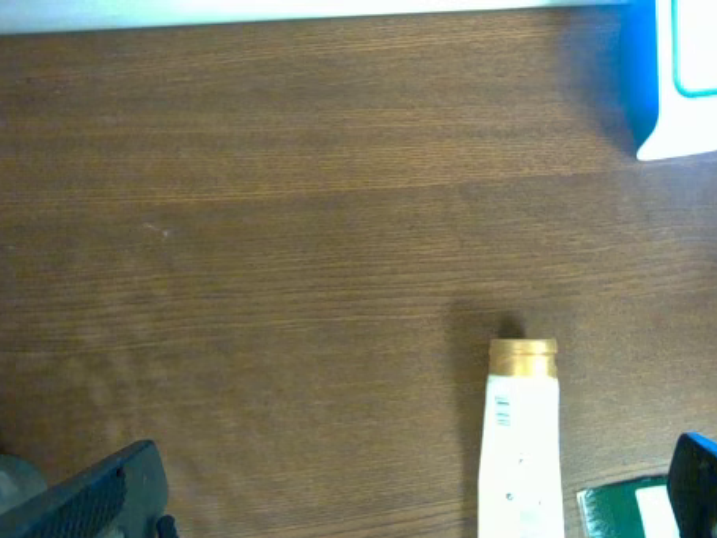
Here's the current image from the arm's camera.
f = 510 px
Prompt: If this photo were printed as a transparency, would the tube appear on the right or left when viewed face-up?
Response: right

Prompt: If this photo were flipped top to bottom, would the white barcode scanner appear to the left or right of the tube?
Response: right

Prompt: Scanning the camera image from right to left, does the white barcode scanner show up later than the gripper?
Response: no

